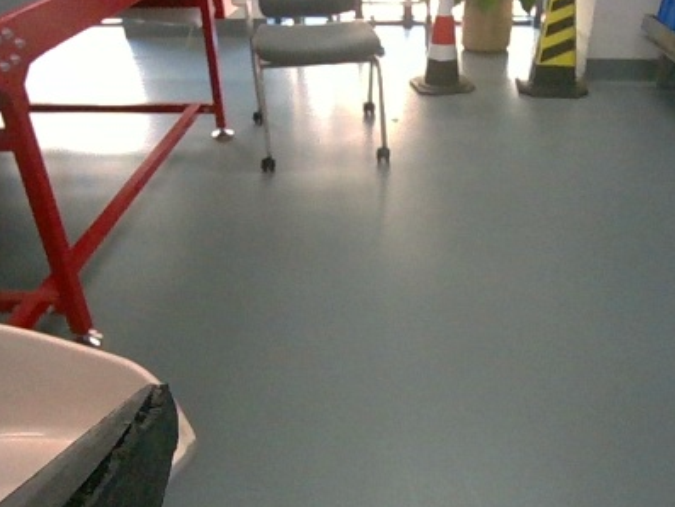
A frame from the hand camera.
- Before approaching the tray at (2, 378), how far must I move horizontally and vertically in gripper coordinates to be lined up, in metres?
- Left: 0.165 metres / down: 0.109 metres.
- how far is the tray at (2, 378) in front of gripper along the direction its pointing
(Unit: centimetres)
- 13.2 centimetres.
